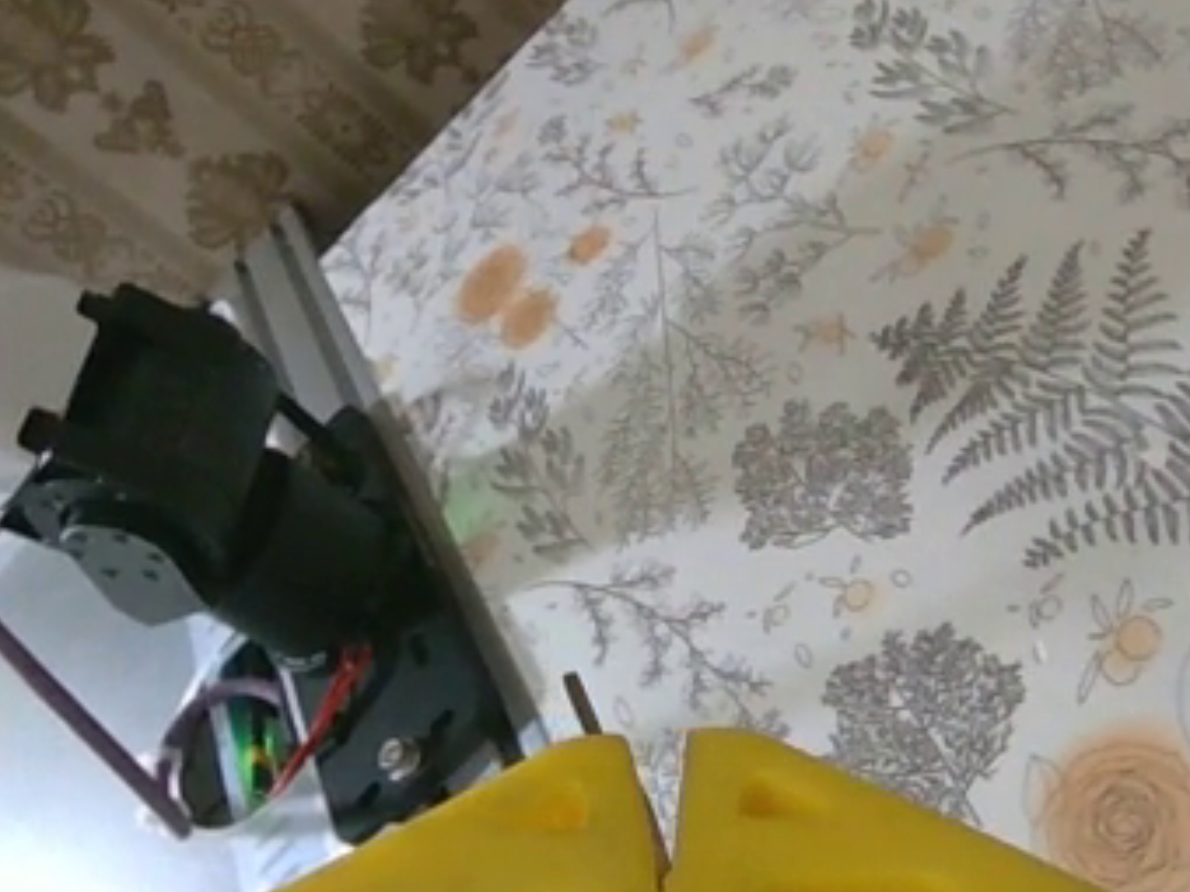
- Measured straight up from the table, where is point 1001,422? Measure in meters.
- 0.000 m.
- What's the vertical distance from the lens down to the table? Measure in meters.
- 0.305 m.
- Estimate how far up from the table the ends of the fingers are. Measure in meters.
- 0.231 m.
